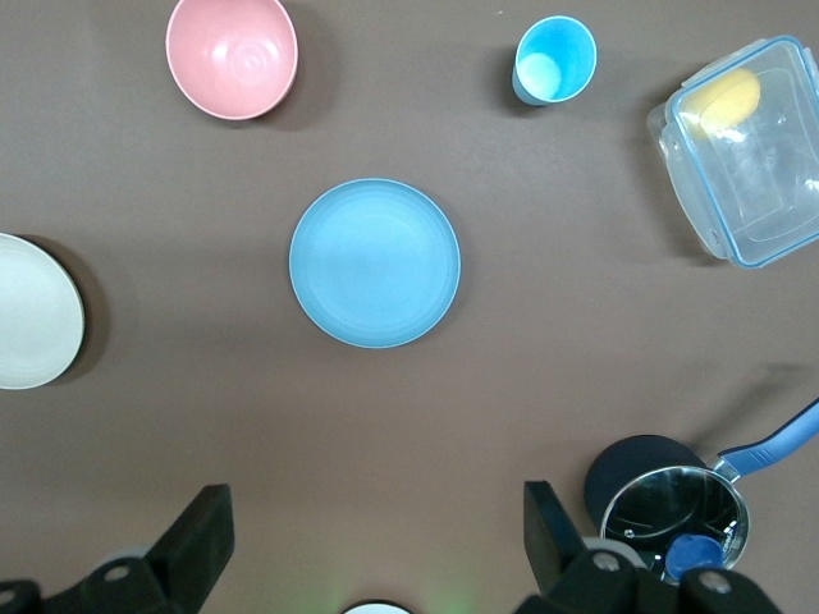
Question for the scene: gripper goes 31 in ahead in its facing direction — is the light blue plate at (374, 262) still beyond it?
no
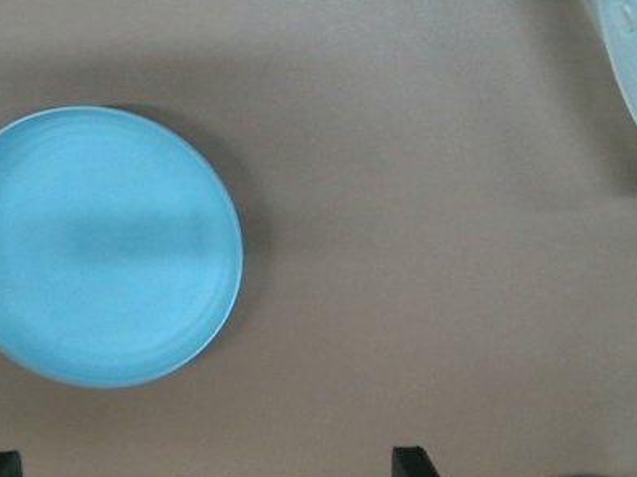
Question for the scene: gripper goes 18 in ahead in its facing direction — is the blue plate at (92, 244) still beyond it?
no
